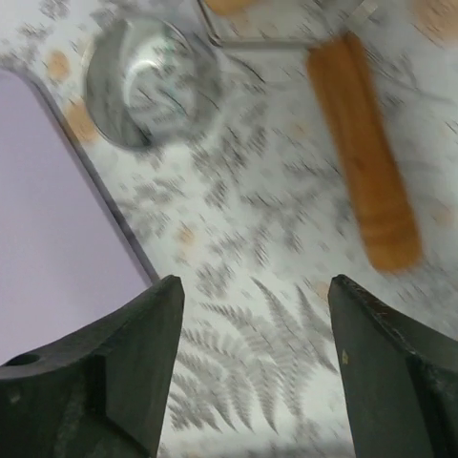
Measured from the camera, the wooden roller at <339, 73> is 188 mm away.
The longest visible dimension of the wooden roller at <339, 73> is 113 mm.
The span of the wooden roller at <339, 73> from edge to edge is 24 mm.
